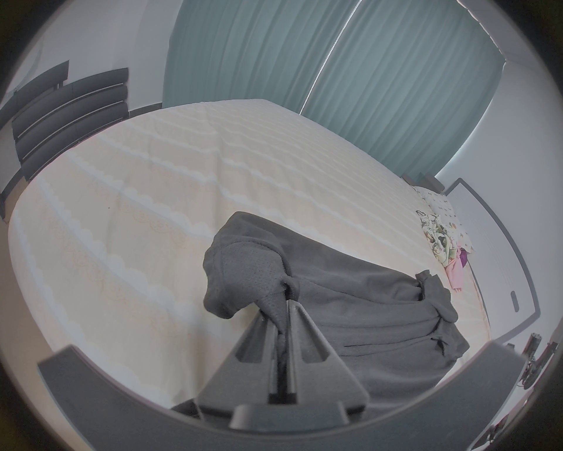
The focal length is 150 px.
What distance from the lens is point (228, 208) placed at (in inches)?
7.45

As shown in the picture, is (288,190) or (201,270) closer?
(201,270)

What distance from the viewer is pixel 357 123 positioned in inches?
47.35

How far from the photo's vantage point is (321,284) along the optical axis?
0.165m

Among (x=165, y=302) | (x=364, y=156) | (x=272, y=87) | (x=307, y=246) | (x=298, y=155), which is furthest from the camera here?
(x=272, y=87)

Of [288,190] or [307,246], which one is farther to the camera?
[288,190]

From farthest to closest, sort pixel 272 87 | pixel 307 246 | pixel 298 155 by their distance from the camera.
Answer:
1. pixel 272 87
2. pixel 298 155
3. pixel 307 246

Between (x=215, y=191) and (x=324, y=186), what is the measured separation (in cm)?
23.6

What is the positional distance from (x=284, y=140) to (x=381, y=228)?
37.1 cm

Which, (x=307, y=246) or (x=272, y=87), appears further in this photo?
(x=272, y=87)

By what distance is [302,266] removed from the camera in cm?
17.4

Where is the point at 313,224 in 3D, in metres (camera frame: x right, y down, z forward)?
(0.051, -0.001, 0.233)

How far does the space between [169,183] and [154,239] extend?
8.9 centimetres

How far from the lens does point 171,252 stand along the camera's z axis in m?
0.127

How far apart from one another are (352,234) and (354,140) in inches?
59.32

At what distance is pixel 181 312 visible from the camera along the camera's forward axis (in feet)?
0.330

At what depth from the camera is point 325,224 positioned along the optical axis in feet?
0.807

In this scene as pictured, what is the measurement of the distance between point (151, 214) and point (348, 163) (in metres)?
0.634

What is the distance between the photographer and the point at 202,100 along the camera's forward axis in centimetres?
135.7

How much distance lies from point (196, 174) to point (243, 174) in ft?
0.250

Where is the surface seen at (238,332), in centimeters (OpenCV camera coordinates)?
(-3.5, 9.1, 11.0)

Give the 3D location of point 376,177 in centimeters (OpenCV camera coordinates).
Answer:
(45.2, -22.7, 63.0)

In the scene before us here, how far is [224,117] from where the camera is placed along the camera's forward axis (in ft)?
1.329
